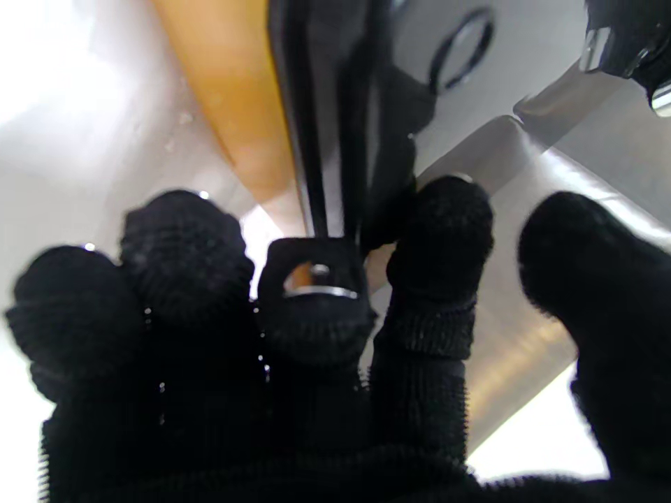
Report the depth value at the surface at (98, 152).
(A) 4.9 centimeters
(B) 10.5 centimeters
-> (B) 10.5 centimeters
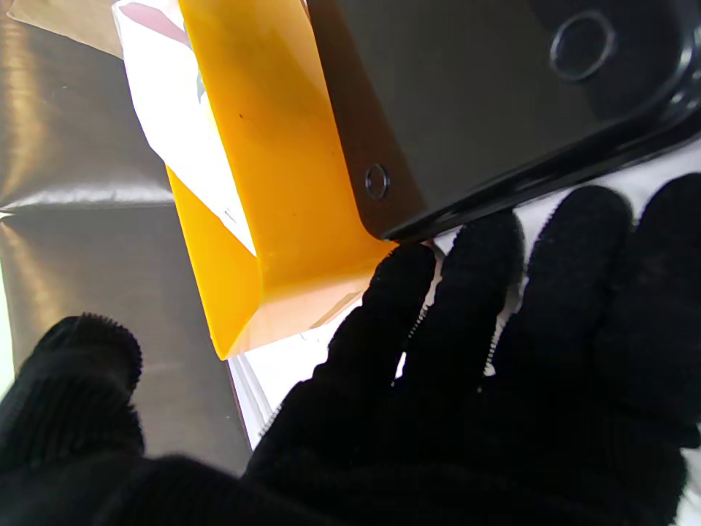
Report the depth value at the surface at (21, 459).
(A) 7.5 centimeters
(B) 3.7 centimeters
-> (A) 7.5 centimeters
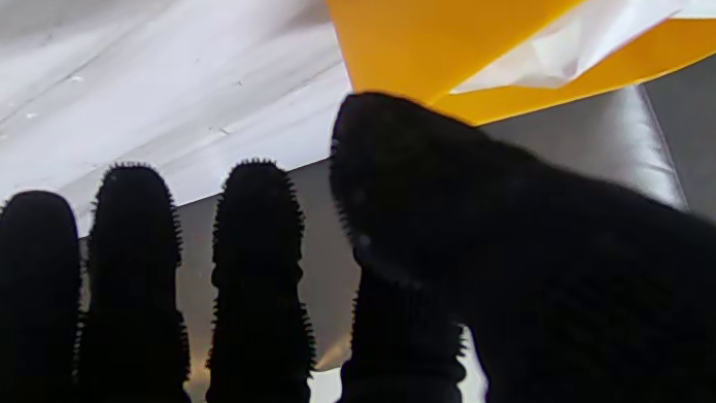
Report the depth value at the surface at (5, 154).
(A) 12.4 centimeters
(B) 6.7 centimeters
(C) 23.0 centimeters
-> (C) 23.0 centimeters
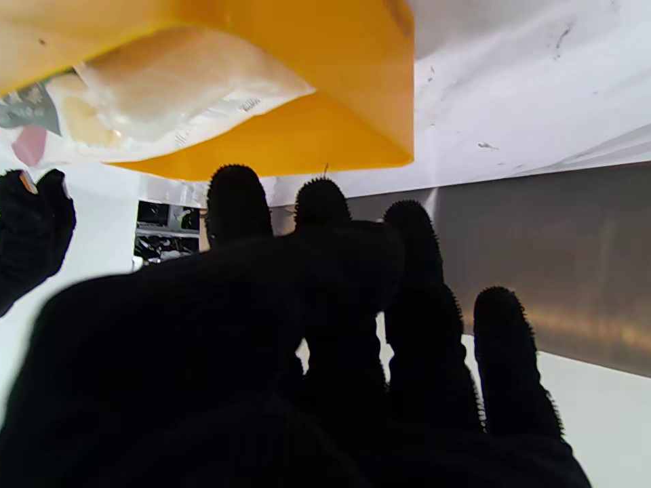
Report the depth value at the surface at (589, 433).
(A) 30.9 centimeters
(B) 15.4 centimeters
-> (A) 30.9 centimeters
